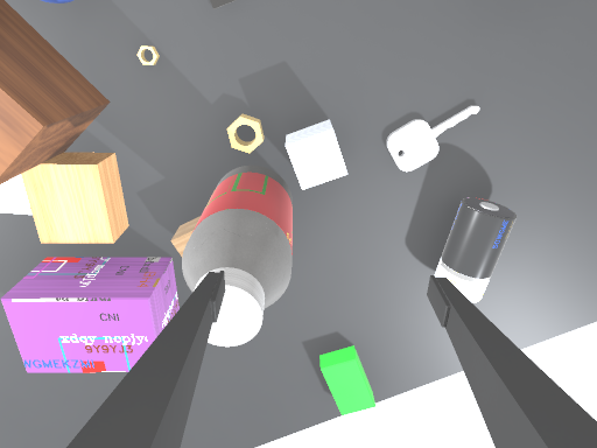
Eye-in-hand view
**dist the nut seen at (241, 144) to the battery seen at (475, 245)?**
around 0.154 m

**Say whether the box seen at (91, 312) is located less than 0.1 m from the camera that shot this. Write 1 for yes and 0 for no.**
0

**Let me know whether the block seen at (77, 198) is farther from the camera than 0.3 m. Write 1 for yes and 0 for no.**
0

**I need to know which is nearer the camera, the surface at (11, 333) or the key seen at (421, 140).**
the key seen at (421, 140)

